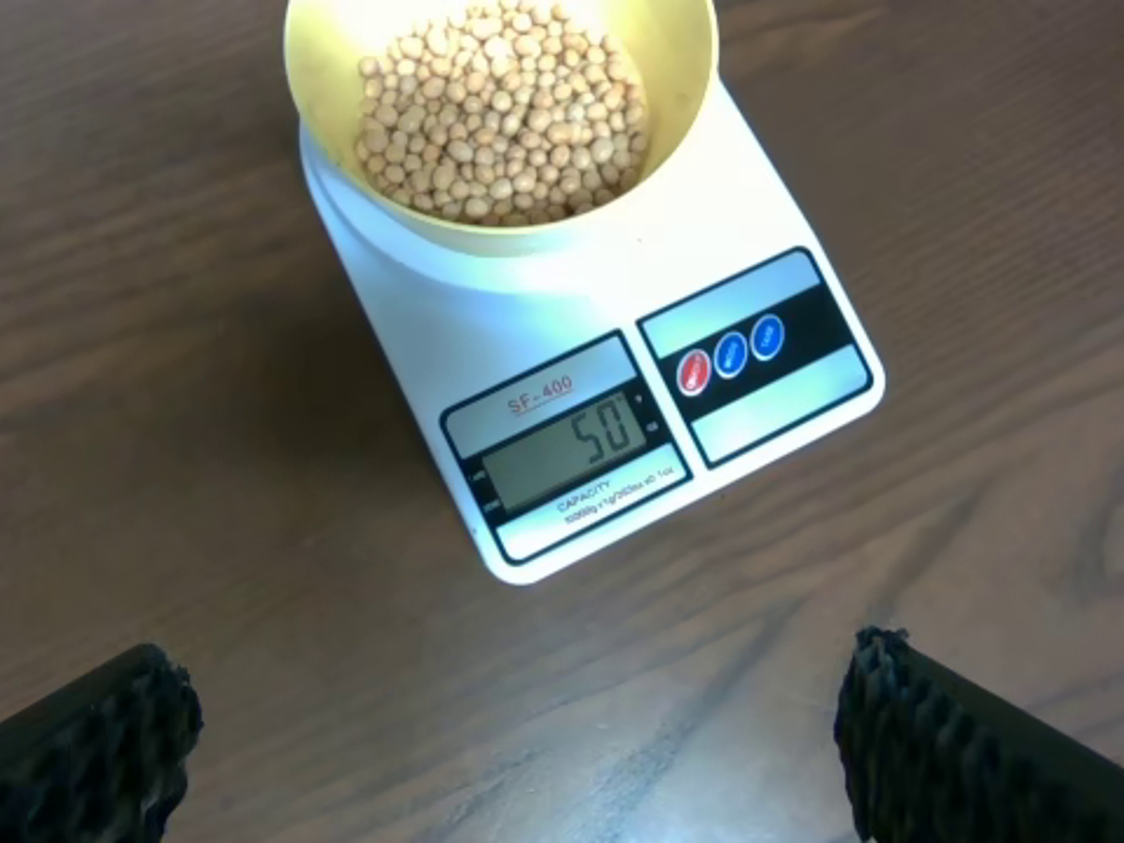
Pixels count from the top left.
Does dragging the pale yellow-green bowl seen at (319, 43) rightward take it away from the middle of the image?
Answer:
no
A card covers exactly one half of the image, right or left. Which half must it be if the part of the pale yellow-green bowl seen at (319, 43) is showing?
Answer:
right
